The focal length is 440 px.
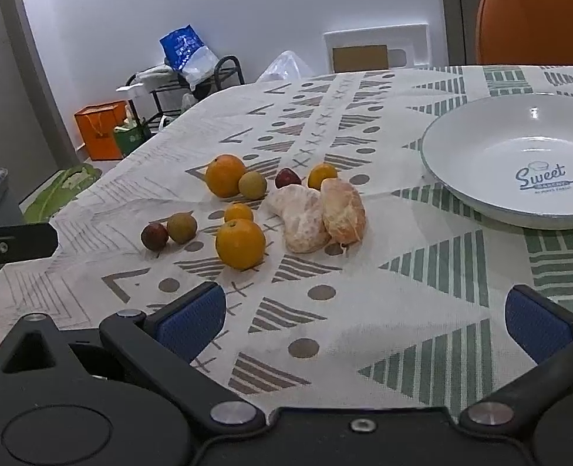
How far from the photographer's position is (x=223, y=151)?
0.507 metres

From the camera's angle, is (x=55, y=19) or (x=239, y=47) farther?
(x=55, y=19)

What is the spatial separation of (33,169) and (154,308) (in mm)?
2793

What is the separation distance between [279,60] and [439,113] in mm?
1479

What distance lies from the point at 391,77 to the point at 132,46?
2097 mm

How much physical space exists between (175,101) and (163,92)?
0.108 meters

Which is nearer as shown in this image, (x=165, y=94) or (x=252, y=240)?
(x=252, y=240)

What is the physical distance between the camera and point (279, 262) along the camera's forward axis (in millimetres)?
331

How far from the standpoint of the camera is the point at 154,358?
7.8cm

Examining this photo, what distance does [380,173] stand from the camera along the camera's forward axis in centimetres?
39.1

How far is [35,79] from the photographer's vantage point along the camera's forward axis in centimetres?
237.3

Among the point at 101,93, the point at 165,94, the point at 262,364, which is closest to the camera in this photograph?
the point at 262,364

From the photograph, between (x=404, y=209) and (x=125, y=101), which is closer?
(x=404, y=209)

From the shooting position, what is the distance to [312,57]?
1.889m

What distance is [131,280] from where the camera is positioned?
357 millimetres

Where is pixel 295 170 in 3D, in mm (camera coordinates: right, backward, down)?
(8, -433, -61)

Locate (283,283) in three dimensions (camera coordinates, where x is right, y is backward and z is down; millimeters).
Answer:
(-2, -311, 36)

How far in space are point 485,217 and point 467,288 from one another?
0.245 feet

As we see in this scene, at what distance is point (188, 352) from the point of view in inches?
4.49

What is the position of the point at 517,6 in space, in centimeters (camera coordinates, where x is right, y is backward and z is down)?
(41.9, -65.2, -41.8)

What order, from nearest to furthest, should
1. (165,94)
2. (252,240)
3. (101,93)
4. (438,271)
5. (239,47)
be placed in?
1. (438,271)
2. (252,240)
3. (239,47)
4. (165,94)
5. (101,93)

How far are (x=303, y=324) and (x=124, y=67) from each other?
248.7 centimetres

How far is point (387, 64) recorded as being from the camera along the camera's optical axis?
1.733 metres
